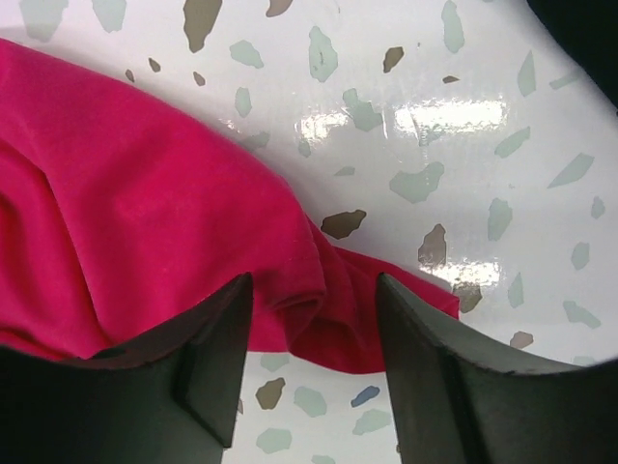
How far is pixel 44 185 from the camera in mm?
155

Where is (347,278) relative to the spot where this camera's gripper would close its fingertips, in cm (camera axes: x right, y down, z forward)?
(1.3, -0.2, 0.1)

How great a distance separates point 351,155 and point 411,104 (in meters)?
0.03

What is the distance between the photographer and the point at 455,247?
15.9 cm

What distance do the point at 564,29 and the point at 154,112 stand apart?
0.479 ft

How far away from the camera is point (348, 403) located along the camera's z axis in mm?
182

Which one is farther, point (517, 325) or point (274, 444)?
point (274, 444)

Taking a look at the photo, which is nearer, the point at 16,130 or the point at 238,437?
the point at 16,130

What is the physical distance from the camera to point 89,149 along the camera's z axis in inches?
5.50

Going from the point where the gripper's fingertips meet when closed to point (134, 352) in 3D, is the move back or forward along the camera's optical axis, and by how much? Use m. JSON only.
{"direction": "back", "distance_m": 0.075}

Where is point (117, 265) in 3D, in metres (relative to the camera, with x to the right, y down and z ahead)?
(-0.081, 0.011, 0.154)

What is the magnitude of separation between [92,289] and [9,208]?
1.97 inches

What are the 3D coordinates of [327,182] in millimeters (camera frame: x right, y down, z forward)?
(5, -23, 158)

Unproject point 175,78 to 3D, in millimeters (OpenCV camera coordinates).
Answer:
(-58, -65, 154)

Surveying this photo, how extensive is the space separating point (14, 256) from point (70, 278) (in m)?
0.03

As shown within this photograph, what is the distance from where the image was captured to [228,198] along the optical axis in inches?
5.63

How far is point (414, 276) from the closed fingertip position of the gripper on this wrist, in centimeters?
4.5

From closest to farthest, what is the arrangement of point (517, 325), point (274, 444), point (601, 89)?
1. point (601, 89)
2. point (517, 325)
3. point (274, 444)

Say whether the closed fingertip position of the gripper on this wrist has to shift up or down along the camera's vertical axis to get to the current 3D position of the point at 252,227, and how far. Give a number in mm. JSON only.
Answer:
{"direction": "up", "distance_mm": 22}

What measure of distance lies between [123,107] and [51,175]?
3.8 cm

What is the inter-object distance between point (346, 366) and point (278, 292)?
0.05 metres

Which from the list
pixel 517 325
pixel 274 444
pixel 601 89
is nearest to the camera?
pixel 601 89

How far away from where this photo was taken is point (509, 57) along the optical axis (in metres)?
0.14

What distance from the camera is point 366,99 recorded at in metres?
0.15

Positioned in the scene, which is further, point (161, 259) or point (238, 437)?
point (238, 437)

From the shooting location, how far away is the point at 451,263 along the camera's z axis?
161mm

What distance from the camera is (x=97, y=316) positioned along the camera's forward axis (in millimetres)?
161
